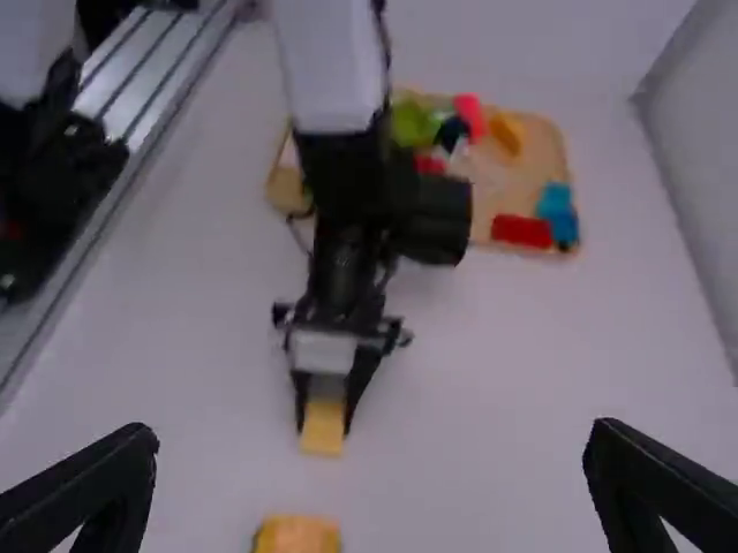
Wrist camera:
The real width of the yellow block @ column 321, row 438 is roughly 0.03 meters.
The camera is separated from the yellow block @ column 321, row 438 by 0.36 meters.
